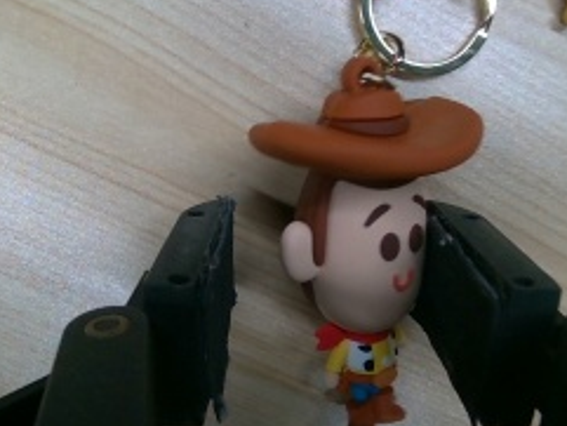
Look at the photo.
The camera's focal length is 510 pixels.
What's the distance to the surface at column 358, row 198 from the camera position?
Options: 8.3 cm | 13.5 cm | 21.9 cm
8.3 cm
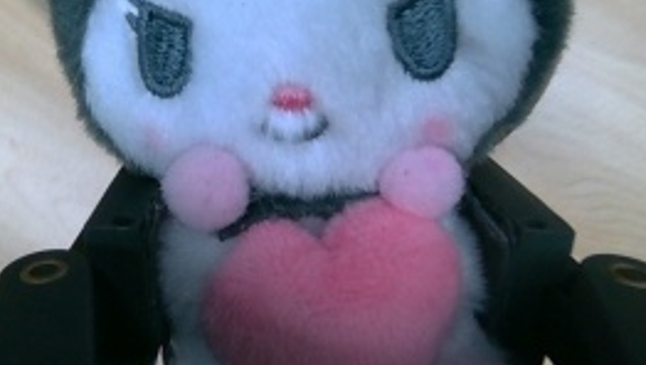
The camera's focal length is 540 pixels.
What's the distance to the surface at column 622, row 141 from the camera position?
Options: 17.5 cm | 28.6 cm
28.6 cm
